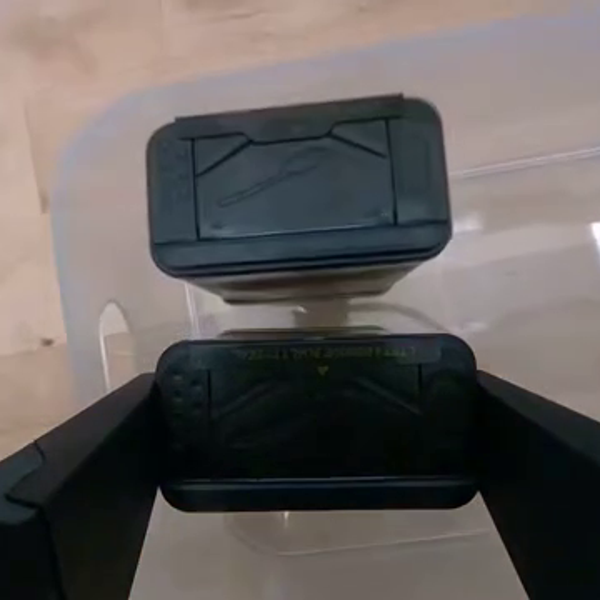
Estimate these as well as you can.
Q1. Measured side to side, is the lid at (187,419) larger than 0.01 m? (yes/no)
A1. yes

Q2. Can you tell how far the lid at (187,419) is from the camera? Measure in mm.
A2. 94 mm

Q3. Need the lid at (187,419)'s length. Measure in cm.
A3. 5 cm

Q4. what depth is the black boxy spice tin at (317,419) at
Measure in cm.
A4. 9 cm

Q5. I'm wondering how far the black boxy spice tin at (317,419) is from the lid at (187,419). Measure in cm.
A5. 2 cm

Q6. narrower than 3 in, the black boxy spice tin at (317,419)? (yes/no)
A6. yes

